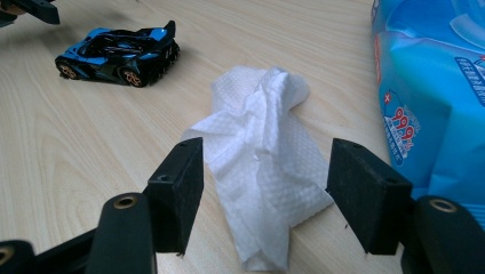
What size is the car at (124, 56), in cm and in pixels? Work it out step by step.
True size ≈ 13.2 cm
Edges: (55, 63), (178, 52)
Size in pixels = sqrt((178 - 55)^2 + (63 - 52)^2) = 123 px
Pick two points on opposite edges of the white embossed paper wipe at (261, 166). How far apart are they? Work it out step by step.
True size ≈ 7.1 cm
Edges: (216, 188), (313, 142)
Size in pixels = sqrt((313 - 216)^2 + (188 - 142)^2) = 107 px
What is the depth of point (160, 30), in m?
0.249
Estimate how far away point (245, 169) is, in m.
0.147
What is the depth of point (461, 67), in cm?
11.1
